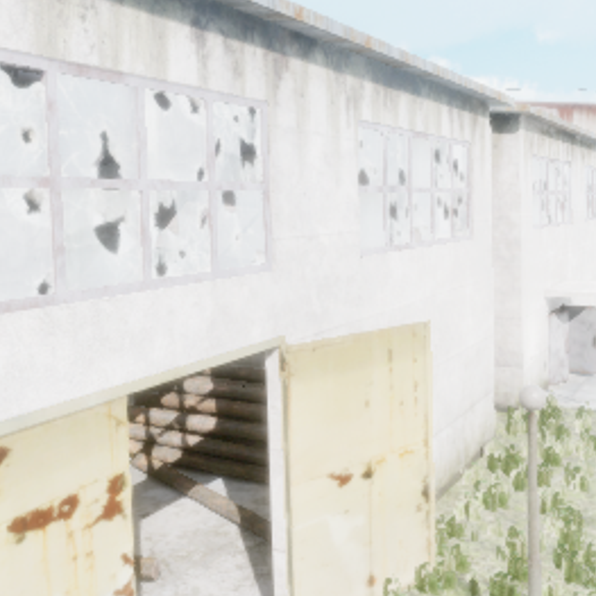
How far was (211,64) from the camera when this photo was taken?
7785 millimetres

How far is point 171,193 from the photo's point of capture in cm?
2162

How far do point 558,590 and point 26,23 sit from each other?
991 centimetres

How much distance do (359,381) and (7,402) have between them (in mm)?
5271

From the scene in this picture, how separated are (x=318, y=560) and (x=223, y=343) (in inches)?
137

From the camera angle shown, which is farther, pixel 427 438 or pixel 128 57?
pixel 427 438

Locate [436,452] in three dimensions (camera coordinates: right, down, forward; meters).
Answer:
(2.63, 2.90, 14.19)

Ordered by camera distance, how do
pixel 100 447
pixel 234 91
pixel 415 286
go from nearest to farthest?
pixel 100 447
pixel 234 91
pixel 415 286

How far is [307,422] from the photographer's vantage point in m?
9.45

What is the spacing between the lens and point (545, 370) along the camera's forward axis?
867 inches

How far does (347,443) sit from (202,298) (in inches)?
131

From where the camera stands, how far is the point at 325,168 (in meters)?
10.1

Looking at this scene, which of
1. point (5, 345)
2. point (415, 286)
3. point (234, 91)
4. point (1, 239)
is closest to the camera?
point (5, 345)

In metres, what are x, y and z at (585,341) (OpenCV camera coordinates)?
(9.25, 1.31, 23.81)

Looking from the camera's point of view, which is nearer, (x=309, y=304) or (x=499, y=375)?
(x=309, y=304)

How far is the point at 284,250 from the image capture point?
921 centimetres

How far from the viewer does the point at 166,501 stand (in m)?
14.3

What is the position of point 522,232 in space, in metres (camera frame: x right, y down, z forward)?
(5.95, -1.80, 19.43)

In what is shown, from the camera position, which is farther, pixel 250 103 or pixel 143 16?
pixel 250 103

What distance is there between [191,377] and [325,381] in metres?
7.86

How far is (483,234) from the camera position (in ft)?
54.1

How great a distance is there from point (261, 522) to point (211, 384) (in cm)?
425

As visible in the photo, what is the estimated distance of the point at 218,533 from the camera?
12.8 meters
